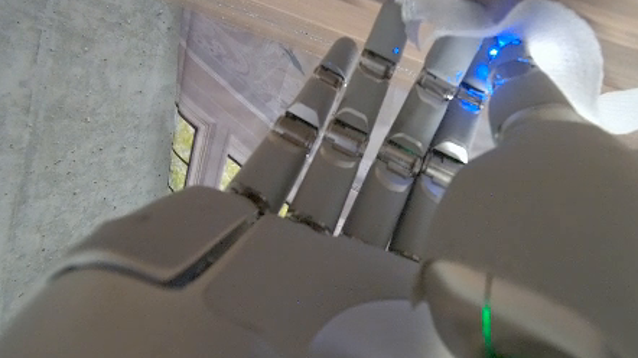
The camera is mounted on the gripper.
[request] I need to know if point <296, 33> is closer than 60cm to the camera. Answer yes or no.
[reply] yes
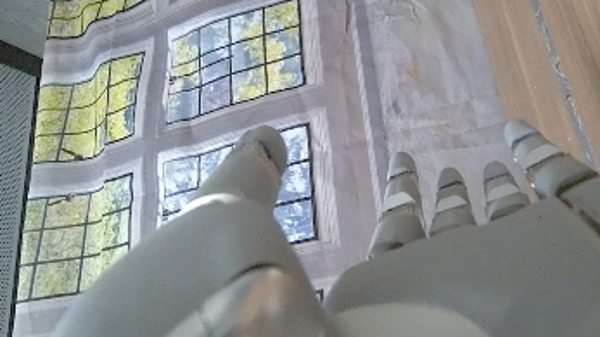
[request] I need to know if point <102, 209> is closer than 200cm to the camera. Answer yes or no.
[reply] yes
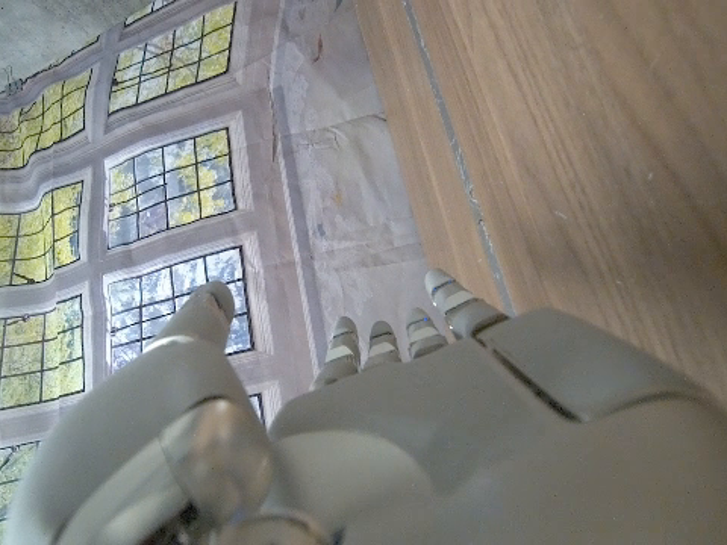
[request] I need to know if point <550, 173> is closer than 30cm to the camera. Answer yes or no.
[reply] yes
